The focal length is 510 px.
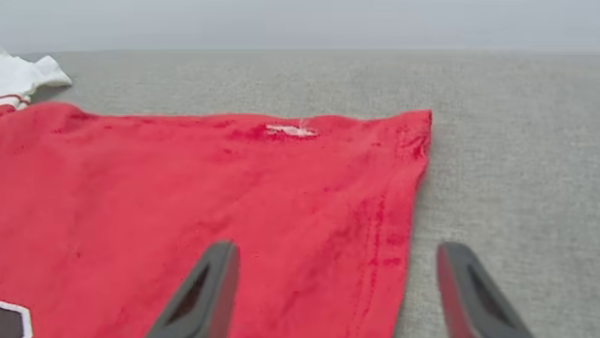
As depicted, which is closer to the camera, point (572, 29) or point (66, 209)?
point (66, 209)

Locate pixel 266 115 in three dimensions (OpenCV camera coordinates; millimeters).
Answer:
(-19, -30, 299)

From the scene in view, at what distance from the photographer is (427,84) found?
33.1 centimetres

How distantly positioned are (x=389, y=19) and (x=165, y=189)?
1.136ft

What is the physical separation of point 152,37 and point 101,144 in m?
0.355

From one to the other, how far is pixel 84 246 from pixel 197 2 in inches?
15.88

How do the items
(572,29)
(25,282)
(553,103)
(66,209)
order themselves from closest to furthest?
1. (25,282)
2. (66,209)
3. (553,103)
4. (572,29)

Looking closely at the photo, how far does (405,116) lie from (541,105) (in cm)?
8.7

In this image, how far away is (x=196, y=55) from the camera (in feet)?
1.397

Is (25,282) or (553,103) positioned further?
(553,103)

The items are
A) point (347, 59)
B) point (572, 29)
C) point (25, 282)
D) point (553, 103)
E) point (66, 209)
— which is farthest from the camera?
point (572, 29)

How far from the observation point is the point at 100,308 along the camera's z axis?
0.207 meters

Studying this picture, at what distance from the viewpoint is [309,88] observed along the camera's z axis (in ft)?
1.130

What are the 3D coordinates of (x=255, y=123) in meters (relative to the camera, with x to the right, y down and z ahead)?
(-0.024, -0.025, 0.289)

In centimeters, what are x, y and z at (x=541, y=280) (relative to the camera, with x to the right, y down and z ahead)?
(9.5, 4.3, 19.1)

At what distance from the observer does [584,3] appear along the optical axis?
1.530ft

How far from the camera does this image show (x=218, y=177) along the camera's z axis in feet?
0.875

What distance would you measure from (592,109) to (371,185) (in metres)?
0.143

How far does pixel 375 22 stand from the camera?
0.534 metres

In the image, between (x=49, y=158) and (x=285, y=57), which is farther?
(x=285, y=57)

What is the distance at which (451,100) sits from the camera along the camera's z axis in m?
0.309

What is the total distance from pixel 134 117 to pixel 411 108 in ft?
0.557

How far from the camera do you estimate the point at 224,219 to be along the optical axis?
24.0 centimetres
